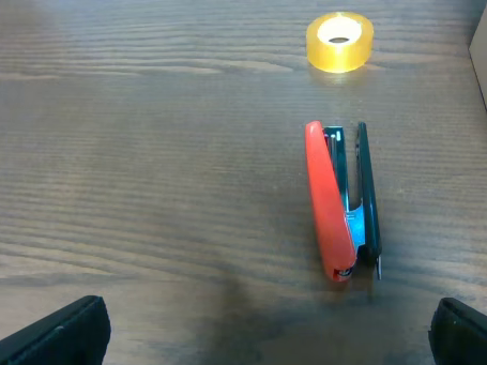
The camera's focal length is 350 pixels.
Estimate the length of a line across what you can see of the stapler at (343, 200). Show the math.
True span ≈ 3.6 cm
Edge pixels: (312, 204), (375, 196)
Span in pixels = √((375 - 312)² + (204 - 196)²) = 64 px
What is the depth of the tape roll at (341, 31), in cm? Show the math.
True span ≈ 5.0 cm
Edge pixels: (306, 42), (371, 42)
Span in pixels = 371 - 306 = 65 px
Distance from the camera = focal length × true span / span in pixels = 350 × 5.0 / 65 = 26.9 cm
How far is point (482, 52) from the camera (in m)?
0.245
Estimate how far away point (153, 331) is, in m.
0.188
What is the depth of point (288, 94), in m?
0.272
